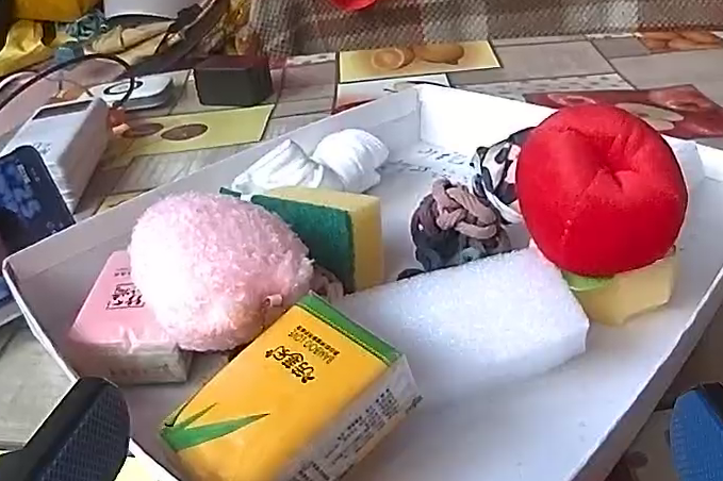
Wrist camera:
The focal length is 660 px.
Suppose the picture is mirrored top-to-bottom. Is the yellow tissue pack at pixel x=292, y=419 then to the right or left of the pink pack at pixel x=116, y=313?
right
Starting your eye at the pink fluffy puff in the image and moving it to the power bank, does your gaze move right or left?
left
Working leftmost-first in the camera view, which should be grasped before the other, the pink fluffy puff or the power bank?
the power bank
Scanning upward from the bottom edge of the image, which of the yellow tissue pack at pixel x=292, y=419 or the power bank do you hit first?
the yellow tissue pack
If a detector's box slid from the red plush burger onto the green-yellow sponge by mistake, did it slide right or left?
left
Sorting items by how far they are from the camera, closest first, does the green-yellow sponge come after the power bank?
no
